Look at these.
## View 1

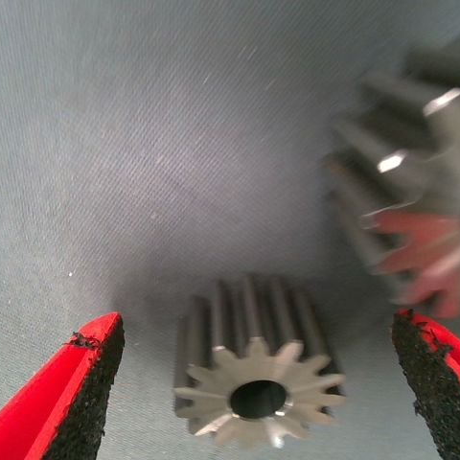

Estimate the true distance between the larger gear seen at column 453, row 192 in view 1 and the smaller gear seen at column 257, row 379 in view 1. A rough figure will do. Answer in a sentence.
The vector from the larger gear seen at column 453, row 192 in view 1 to the smaller gear seen at column 257, row 379 in view 1 has a length of 0.06 m.

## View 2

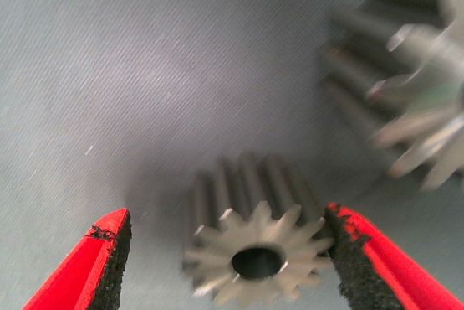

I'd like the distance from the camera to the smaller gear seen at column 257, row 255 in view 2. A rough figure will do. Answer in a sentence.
The distance from the camera to the smaller gear seen at column 257, row 255 in view 2 is 0.10 m.

